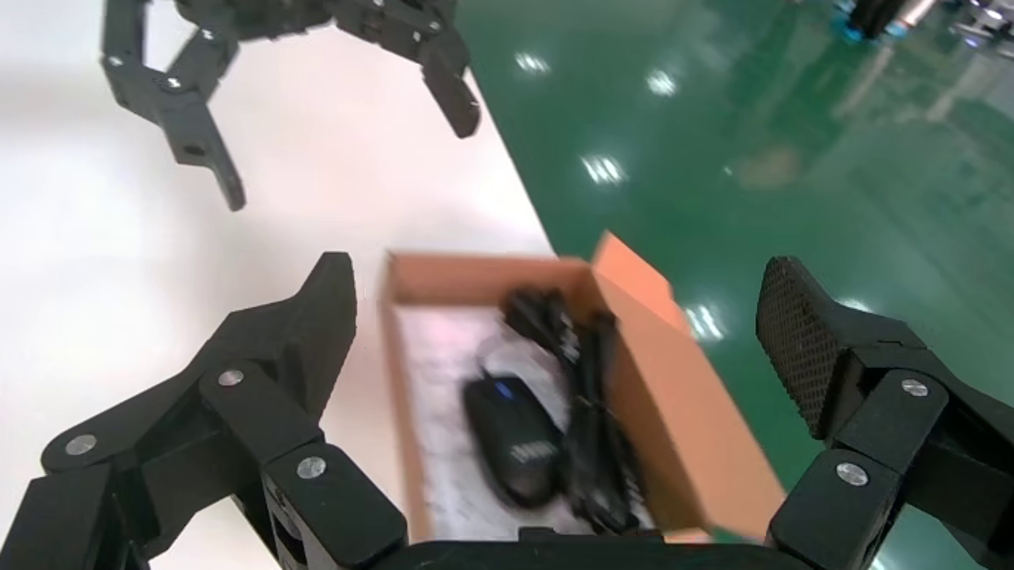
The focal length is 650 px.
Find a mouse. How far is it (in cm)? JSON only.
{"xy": [512, 436], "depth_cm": 43.6}
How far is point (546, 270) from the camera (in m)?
0.547
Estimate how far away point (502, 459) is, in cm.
42.8
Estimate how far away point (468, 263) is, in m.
0.515
